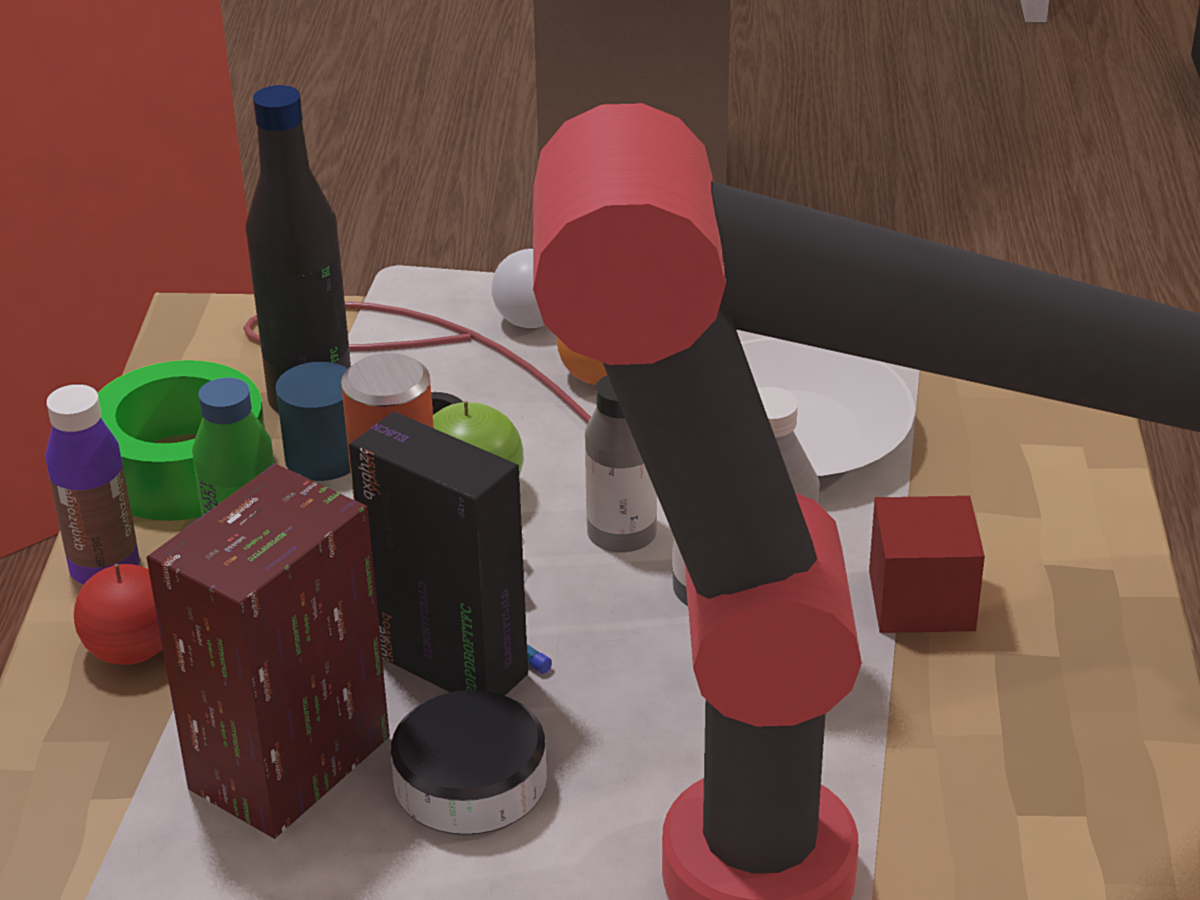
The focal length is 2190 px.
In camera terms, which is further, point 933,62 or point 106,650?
point 933,62

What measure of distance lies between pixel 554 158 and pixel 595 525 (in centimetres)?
48.3

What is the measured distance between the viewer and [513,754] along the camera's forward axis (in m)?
1.189

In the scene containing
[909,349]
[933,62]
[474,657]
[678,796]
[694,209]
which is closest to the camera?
[694,209]

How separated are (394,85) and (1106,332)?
271.2 centimetres

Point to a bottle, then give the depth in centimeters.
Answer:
(616, 480), 134.7 centimeters

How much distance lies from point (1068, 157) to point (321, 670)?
8.158ft

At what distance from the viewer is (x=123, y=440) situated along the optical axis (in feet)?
4.609

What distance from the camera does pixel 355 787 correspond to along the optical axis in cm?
121.9

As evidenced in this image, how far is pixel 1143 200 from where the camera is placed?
331.2 centimetres

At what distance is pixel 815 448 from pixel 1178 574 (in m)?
1.282

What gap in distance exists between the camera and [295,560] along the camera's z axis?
1.114m

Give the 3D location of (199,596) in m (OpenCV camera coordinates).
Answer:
(-0.203, 0.074, 1.107)

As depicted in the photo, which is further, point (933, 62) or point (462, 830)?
point (933, 62)

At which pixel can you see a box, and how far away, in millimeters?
(272,646), 1123 millimeters

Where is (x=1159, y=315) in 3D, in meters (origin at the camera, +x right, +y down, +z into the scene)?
(0.279, -0.067, 1.092)

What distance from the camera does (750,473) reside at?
97.0 cm

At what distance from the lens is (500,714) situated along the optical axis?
1.214 metres

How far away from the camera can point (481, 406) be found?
1402mm
